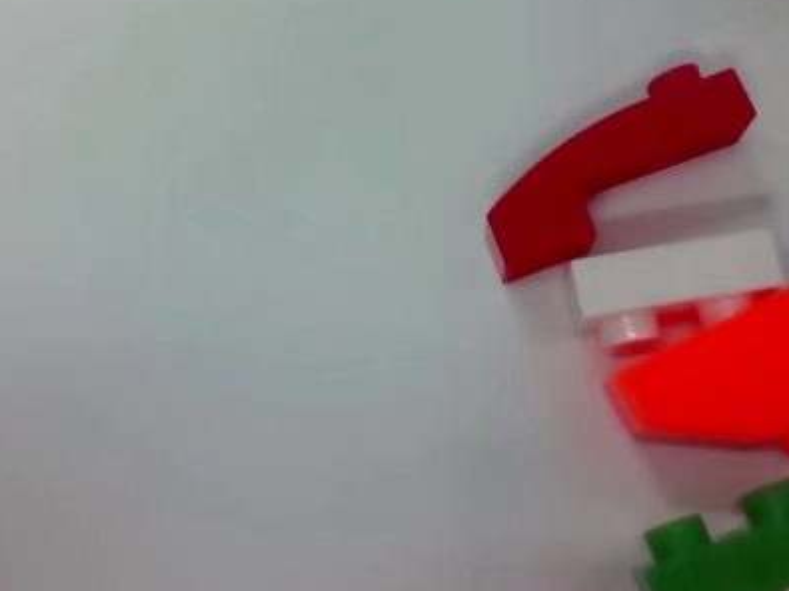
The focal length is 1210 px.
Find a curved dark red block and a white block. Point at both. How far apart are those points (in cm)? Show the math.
Curved dark red block: pixel (616, 168), depth ≈ 19.9 cm
White block: pixel (676, 278), depth ≈ 19.2 cm
Gap across the image ≈ 1.9 cm
Depth gap = 19.9 − 19.2 = 0.7 cm
Total distance = √(gap across the image² + depth gap²) = √(1.9² + 0.7²) = 2.0 cm
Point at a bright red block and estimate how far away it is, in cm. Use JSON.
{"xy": [734, 372], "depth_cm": 18.7}
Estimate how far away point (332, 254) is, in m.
0.213
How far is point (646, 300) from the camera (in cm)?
19.2
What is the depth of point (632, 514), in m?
0.195
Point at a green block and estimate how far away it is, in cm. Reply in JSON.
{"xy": [754, 554], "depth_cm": 18.0}
